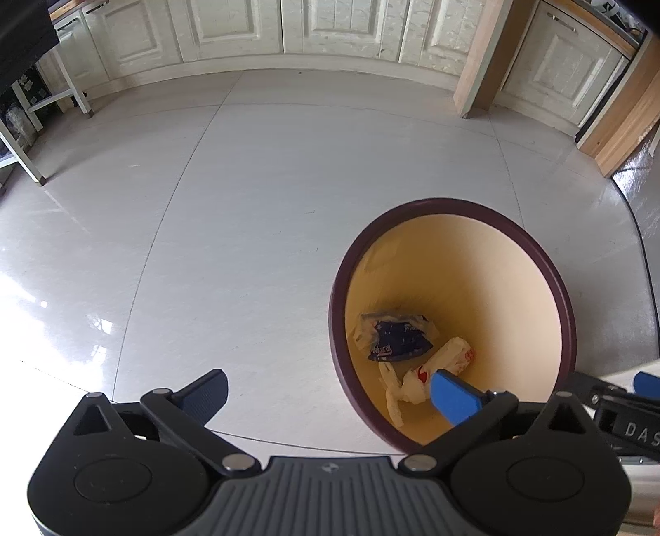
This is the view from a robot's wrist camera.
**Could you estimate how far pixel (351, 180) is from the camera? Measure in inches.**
23.4in

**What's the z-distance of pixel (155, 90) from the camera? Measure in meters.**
0.740m

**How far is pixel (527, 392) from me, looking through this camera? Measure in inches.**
10.8in

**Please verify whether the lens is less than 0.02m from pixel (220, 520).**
No

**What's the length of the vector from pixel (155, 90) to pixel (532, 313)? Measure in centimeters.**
118.5cm

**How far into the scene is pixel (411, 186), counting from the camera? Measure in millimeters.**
596mm

